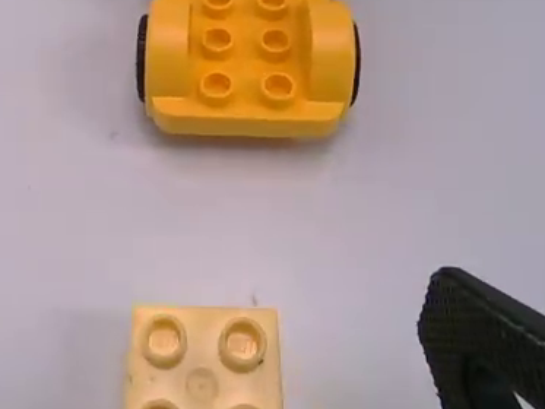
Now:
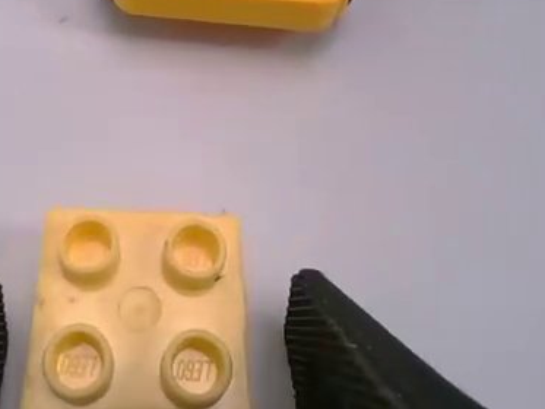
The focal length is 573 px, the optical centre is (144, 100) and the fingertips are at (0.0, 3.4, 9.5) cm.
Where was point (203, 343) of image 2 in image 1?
out of view
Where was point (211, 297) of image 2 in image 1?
[255, 377]
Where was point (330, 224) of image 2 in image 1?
[348, 306]
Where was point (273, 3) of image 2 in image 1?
[286, 122]
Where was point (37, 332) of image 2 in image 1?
[129, 403]
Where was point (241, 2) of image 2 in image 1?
[259, 123]
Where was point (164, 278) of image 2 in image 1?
[220, 361]
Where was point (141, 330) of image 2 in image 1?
[204, 403]
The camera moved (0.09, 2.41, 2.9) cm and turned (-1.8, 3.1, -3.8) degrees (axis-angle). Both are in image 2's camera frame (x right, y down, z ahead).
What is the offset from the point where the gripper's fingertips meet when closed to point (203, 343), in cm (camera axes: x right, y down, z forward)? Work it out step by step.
In image 1: out of view, so can't triangulate
Depth by eye ≈ 8.0 cm
Right of the camera = (x - centre x) · depth / focal length = (203 - 144) · 8.0 / 573 = 0.8 cm
Down from the camera = (y - centre y) · depth / focal length = (343 - 100) · 8.0 / 573 = 3.4 cm
From the fingertips = (right, down, depth) - fingertips = (0.8, 3.4, 8.0) - (0.0, 3.4, 9.5) = (0.8, 0.0, -1.5) cm
Between the fingers? yes
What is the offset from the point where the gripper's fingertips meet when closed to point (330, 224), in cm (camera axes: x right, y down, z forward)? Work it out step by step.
In image 1: (348, 306)
Lens distortion: small
Without the rotation = (348, 306) rotated by (1.8, -3.1, 3.8) degrees = (299, 294)
Shift in y = 294 - 224 = 70 px
Pixels from centre = 294 - 100 = 194 px
Depth = (focal length · move down - pixels from centre · move ahead) / shift = (573 · 2.41 - 194 · 2.9) / 70 = (1380.93 - 562.6) / 70 = 818.33 / 70 = 11.7 cm
Right of the camera = (x - centre x) · depth / focal length = (330 - 144) · 11.7 / 573 = 3.8 cm
Down from the camera = (y - centre y) · depth / focal length = (224 - 100) · 11.7 / 573 = 2.5 cm
From the fingertips = (right, down, depth) - fingertips = (3.8, 2.5, 11.7) - (0.0, 3.4, 9.5) = (3.8, -0.9, 2.2) cm
Between the fingers? no
